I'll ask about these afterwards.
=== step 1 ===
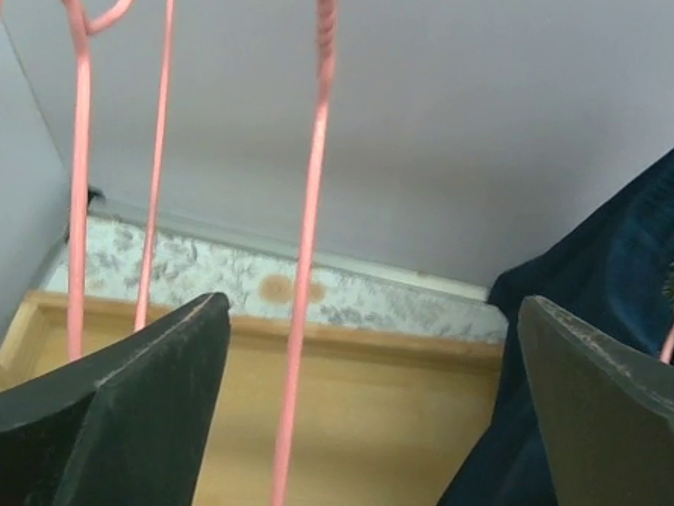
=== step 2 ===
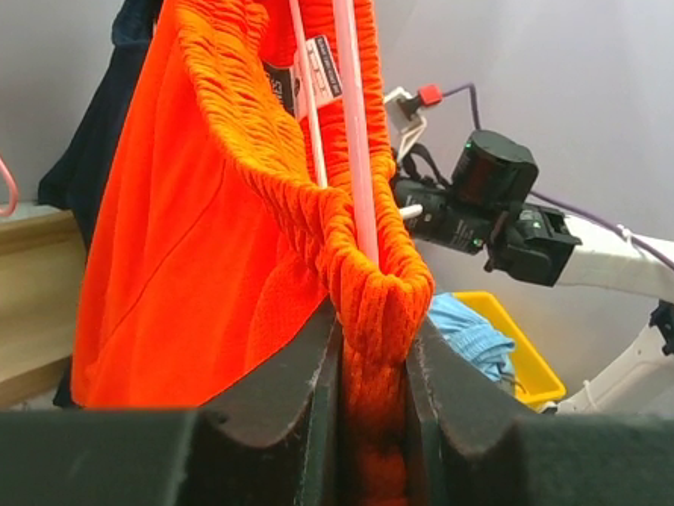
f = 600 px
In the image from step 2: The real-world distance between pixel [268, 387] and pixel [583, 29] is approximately 1.06 m.
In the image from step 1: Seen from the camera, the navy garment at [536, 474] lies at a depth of 0.31 m.
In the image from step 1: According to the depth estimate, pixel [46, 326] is 0.61 m from the camera.
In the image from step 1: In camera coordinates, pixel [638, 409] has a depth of 0.08 m.
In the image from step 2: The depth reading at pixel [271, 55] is 0.20 m.
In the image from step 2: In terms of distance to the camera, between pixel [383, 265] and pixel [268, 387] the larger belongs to pixel [383, 265].
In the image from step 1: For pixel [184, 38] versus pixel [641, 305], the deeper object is pixel [184, 38].
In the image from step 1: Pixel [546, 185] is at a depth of 0.58 m.
